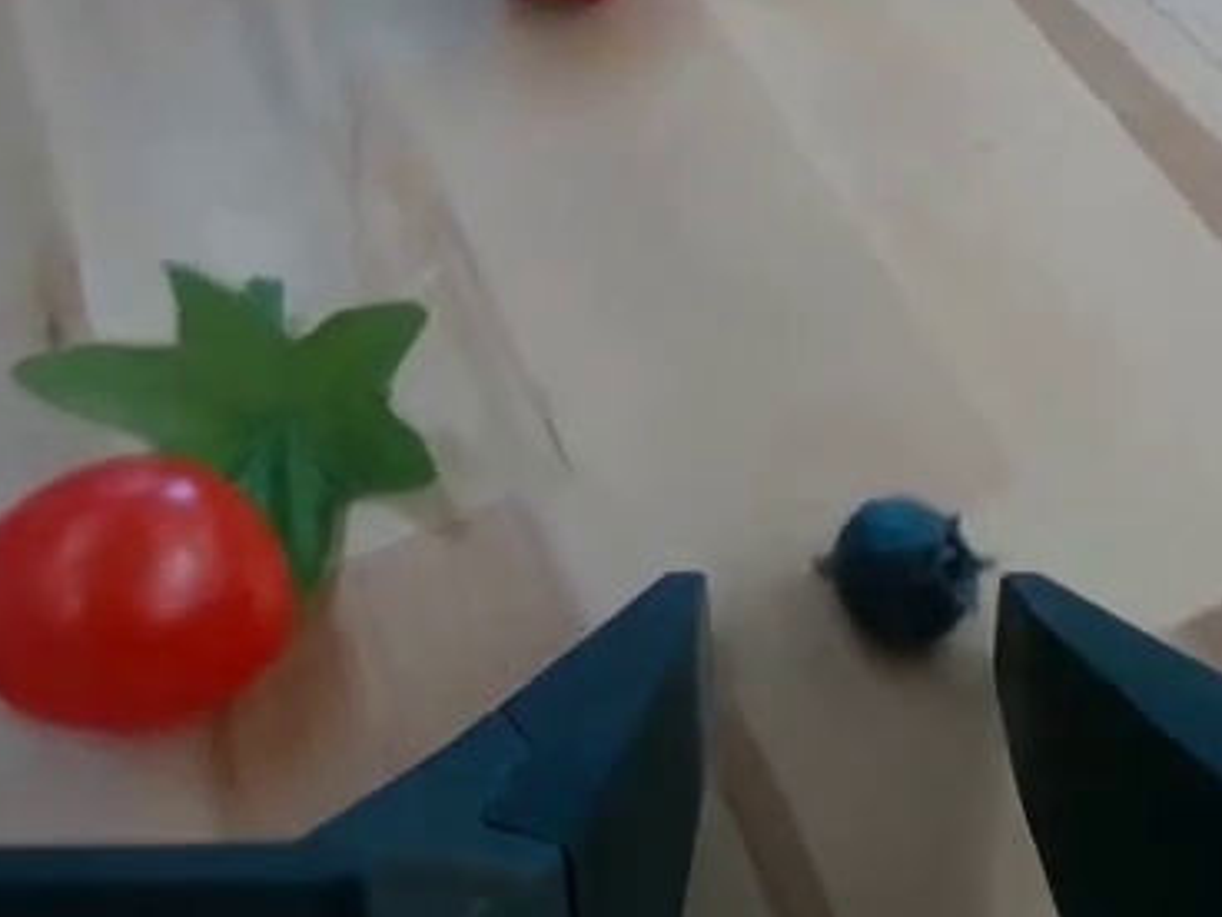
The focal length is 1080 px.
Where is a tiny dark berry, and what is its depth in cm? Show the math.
Location: (901, 573)
Opposite edges: (849, 515), (959, 626)
Apparent size = √((959 − 849)² + (626 − 515)²) = 156 px
Physical size ≈ 1.6 cm
Depth = focal length × physical size ÷ apparent size = 1080 × 1.6 ÷ 156 = 11.1 cm
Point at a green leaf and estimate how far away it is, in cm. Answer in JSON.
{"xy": [224, 377], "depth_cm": 11.4}
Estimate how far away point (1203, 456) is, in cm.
12.5
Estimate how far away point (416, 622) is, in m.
0.11
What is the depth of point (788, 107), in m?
0.15
